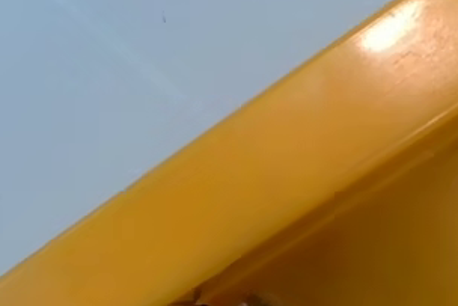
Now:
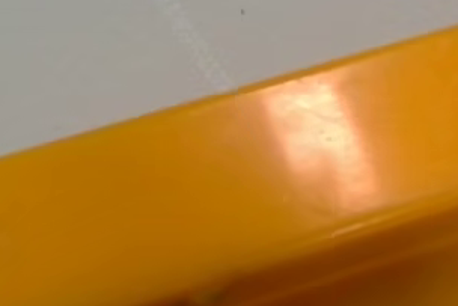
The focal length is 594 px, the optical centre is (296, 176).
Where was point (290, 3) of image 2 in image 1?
[205, 14]
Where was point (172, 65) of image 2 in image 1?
[130, 98]
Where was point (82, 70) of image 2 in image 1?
[65, 124]
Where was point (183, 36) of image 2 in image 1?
[130, 72]
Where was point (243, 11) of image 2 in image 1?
[170, 34]
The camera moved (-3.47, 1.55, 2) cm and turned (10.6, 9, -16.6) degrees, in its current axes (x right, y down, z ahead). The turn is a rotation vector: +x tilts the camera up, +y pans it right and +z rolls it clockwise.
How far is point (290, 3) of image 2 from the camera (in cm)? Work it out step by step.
In image 1: (205, 14)
Lens distortion: small
Corrected for the turn = (205, 14) rotated by (-10.6, -9, 16.6) degrees = (148, 91)
Shift in x = 148 − 290 = -142 px
Pixels from centre = 148 − 296 = -148 px
Depth = (focal length × move right − pixels from centre × move ahead) ÷ shift = (594 × (-3.47) − (-148) × 2) ÷ (-142) = (-2061.18 − (-296)) ÷ (-142) = -1765.18 ÷ (-142) = 12.4 cm
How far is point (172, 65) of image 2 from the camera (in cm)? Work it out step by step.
In image 1: (130, 98)
Lens distortion: small
Corrected for the turn = (130, 98) rotated by (-10.6, -9, 16.6) degrees = (43, 146)
Shift in x = 43 − 172 = -129 px
Pixels from centre = 43 − 296 = -253 px
Depth = (focal length × move right − pixels from centre × move ahead) ÷ shift = (594 × (-3.47) − (-253) × 2) ÷ (-129) = (-2061.18 − (-506)) ÷ (-129) = -1555.18 ÷ (-129) = 12.1 cm
